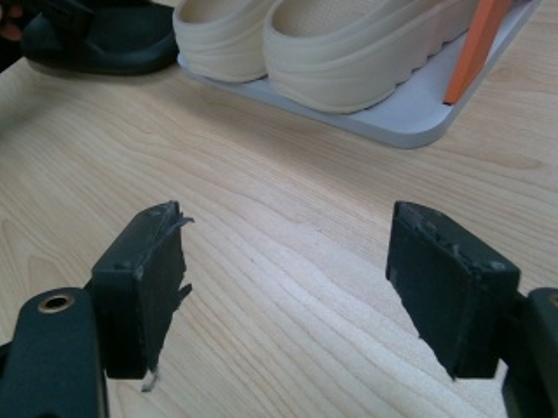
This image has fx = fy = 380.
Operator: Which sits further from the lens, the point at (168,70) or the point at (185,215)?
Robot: the point at (168,70)
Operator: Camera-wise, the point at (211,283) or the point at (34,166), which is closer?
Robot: the point at (211,283)
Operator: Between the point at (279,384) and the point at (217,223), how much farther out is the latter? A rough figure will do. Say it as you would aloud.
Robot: six centimetres
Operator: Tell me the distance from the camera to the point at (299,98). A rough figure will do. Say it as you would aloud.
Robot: twenty-four centimetres
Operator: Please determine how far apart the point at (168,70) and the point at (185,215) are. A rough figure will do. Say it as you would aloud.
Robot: eighteen centimetres
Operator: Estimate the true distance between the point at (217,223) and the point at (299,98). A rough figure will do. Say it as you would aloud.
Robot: nine centimetres
